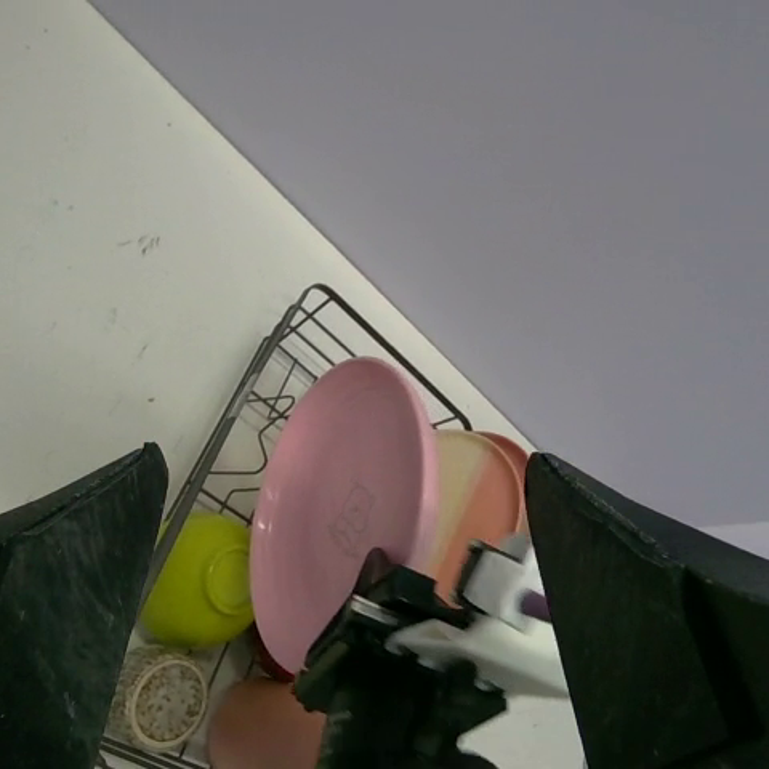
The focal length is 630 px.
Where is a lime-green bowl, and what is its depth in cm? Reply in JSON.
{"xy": [204, 577], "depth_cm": 46.4}
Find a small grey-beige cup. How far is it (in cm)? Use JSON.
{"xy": [167, 700], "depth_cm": 44.3}
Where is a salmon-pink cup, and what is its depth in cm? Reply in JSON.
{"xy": [261, 729], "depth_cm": 47.0}
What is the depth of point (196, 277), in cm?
61.5
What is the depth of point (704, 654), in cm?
7.0
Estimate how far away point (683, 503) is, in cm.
95.9
